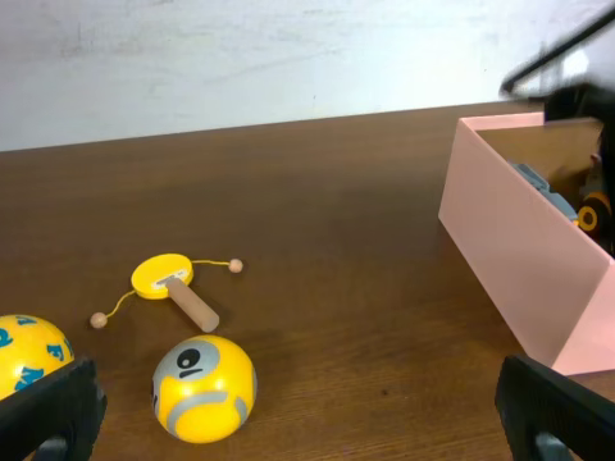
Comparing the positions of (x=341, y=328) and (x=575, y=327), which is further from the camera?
(x=341, y=328)

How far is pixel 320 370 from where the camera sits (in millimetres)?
278

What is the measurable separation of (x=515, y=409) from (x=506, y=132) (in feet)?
1.038

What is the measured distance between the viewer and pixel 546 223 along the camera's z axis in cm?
25.2

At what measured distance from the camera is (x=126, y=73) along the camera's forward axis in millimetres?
533

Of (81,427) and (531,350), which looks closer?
(81,427)

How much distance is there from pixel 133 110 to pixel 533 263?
51.6 centimetres

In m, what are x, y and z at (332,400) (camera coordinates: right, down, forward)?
(0.016, 0.107, 0.261)

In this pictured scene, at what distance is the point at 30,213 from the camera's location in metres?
0.435

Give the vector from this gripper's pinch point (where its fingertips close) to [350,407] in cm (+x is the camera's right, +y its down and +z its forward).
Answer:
(2.8, 7.6, 16.1)

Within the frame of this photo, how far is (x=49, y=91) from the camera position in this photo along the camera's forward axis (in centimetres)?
52.6

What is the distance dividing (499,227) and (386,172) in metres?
0.202

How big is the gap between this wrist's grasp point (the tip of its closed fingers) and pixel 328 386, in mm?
186

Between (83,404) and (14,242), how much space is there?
1.273ft

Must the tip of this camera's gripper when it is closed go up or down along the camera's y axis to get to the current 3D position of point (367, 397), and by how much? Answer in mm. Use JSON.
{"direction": "down", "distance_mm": 71}

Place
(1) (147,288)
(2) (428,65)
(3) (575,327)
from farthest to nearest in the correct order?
(2) (428,65)
(1) (147,288)
(3) (575,327)

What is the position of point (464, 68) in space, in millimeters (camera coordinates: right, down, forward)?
(237, -244, 627)

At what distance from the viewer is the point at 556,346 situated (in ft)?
0.833

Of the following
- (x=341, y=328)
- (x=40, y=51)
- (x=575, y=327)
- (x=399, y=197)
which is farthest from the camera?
(x=40, y=51)

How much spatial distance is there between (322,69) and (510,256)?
39.7 cm

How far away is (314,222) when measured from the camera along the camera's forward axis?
41.3 centimetres

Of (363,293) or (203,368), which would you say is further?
(363,293)

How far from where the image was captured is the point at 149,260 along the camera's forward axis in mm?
351

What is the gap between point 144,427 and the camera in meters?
0.248

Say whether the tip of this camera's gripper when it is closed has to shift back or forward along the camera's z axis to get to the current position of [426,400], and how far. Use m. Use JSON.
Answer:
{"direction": "forward", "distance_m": 0.164}

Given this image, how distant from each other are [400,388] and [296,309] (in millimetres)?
97

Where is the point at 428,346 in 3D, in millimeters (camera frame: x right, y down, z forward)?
(85, 81, 292)
